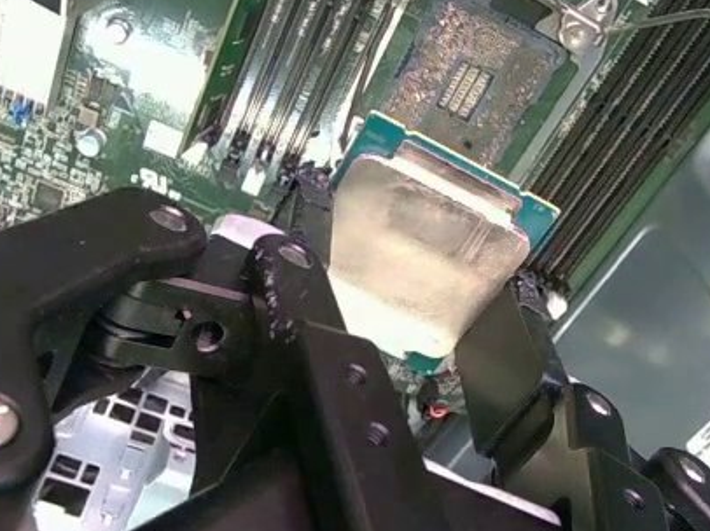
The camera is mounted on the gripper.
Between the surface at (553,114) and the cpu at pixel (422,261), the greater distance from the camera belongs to the surface at (553,114).
